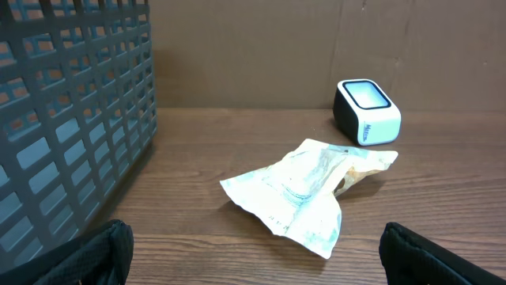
Input: Work out how far left or right the white barcode scanner at (x=366, y=112) is from the claw. Use a full sentence.
Output: The TCP must translate sideways to align with the white barcode scanner at (x=366, y=112), by 19.9 centimetres right.
Input: The crumpled cream pouch at (x=304, y=191) — how far ahead of the fingertips along the approach axis? Use a full sentence.
Output: To be level with the crumpled cream pouch at (x=304, y=191), the gripper must still advance 18.3 centimetres.
Input: Looking at the image, is the crumpled cream pouch at (x=304, y=191) situated on the gripper's left or right? Use a full sentence.
Output: Relative to my fingers, the crumpled cream pouch at (x=304, y=191) is on my right.
